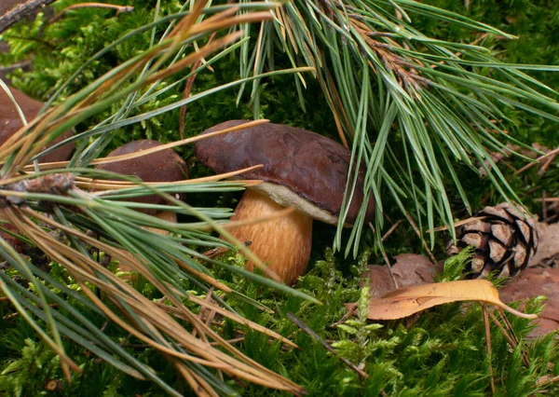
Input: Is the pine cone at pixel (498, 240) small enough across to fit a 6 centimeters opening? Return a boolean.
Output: True
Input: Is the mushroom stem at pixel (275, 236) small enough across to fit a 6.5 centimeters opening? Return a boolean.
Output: True
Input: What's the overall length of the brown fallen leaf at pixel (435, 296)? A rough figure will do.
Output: Approximately 6 centimeters.
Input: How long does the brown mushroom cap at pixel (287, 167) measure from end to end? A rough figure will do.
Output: I'd say 7 centimeters.
